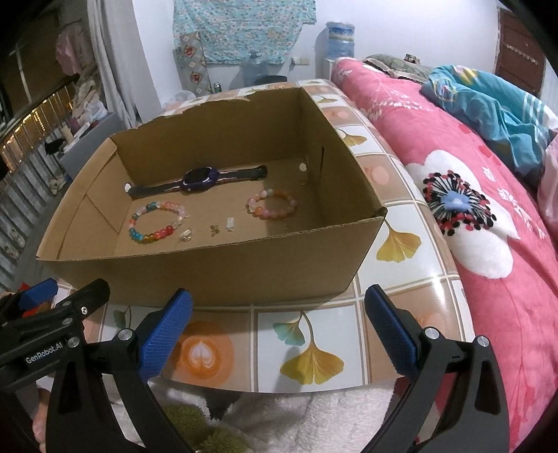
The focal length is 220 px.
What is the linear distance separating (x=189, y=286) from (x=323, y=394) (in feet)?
0.504

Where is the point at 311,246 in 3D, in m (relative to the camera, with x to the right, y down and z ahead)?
(0.017, 0.008, 0.105)

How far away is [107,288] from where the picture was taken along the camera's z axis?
117mm

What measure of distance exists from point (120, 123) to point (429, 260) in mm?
1846

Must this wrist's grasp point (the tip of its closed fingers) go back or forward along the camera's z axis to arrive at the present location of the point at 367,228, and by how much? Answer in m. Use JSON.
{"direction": "back", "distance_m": 0.031}

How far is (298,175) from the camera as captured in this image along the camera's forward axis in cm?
28.3

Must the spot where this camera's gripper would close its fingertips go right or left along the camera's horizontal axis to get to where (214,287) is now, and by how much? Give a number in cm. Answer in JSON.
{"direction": "left", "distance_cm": 4.5}

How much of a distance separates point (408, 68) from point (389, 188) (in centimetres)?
71.5

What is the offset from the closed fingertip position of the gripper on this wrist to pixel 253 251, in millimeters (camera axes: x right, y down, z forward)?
(-12, -26, -26)

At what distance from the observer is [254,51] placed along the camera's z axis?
1476 millimetres

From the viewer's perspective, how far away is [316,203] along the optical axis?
25.0 centimetres

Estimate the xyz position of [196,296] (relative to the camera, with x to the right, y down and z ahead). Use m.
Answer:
(-0.064, 0.053, 0.157)

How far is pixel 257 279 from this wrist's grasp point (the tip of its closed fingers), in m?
0.015

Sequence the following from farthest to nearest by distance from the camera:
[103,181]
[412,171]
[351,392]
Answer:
1. [412,171]
2. [103,181]
3. [351,392]

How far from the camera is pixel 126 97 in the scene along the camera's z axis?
121.9 cm

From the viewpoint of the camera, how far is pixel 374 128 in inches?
13.46

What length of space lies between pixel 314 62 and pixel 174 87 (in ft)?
4.433

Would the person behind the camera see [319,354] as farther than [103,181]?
No

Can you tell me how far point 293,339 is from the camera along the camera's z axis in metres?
0.167

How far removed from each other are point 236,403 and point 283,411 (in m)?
0.092

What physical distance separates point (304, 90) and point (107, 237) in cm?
31.9

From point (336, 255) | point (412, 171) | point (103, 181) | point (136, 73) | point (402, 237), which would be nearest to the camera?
point (336, 255)

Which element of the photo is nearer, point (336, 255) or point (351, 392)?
point (336, 255)

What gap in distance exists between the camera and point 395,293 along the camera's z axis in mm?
163

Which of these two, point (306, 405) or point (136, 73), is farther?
point (136, 73)

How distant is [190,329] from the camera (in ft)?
0.583

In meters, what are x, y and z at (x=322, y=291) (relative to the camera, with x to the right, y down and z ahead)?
(0.039, 0.052, 0.173)
